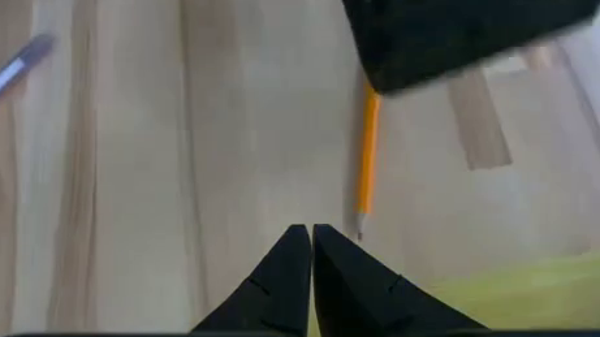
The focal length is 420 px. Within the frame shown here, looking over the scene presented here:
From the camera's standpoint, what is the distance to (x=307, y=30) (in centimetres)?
25.5

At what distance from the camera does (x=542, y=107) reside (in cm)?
24.0

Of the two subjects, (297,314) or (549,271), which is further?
(549,271)

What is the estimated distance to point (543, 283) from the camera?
20.0 centimetres

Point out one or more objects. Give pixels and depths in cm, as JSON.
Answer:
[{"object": "orange pencil", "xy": [366, 160], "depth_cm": 22.4}]

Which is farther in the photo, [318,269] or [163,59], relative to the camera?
[163,59]

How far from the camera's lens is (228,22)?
0.26m

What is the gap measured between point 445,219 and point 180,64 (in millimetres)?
171

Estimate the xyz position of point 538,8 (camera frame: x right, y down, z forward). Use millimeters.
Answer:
(64, -43, 118)

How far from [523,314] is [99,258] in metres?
0.21

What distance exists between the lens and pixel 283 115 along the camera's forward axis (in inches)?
9.29

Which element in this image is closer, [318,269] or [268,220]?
[318,269]

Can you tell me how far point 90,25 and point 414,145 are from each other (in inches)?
8.20

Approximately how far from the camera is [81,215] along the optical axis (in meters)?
0.22

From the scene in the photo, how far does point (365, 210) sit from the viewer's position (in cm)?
21.6

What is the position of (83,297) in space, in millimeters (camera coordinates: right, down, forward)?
(-109, 65, 206)

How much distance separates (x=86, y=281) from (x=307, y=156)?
0.430ft

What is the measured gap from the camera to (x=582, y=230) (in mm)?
210
